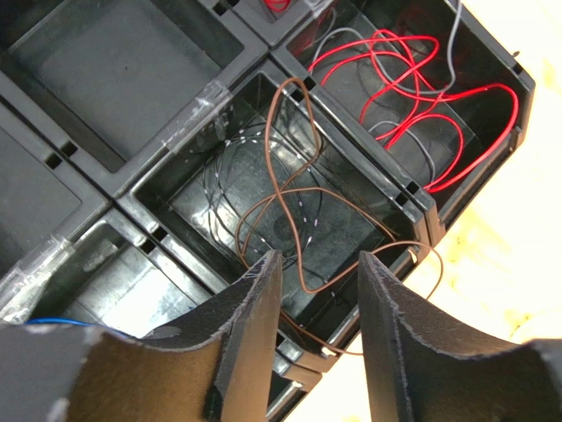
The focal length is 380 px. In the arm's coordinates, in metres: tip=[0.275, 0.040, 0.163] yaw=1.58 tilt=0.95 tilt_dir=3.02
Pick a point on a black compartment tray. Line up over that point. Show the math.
Black compartment tray: at (109, 65)
Going straight down, the gripper lands at: (284, 251)
Gap right in the picture ≈ -0.133 m
Gap up in the picture ≈ 0.136 m
Picture right, in the arm's axes = (cos(yaw), sin(yaw)) = (cos(1.58), sin(1.58)) = (-0.009, 1.000)
Picture up, in the arm's axes = (-sin(yaw), cos(yaw)) = (-1.000, -0.009)
Move = gap right · picture right + gap up · picture up = -0.133 · (-0.009, 1.000) + 0.136 · (-1.000, -0.009) = (-0.135, -0.134) m
Goal = tip + move = (0.275, 0.040) + (-0.135, -0.134) = (0.140, -0.094) m
Length of the move = √((-0.135)² + (-0.134)²) = 0.190 m
Lined up to begin with (within 0.02 m)? 0.190 ≥ 0.02, so no
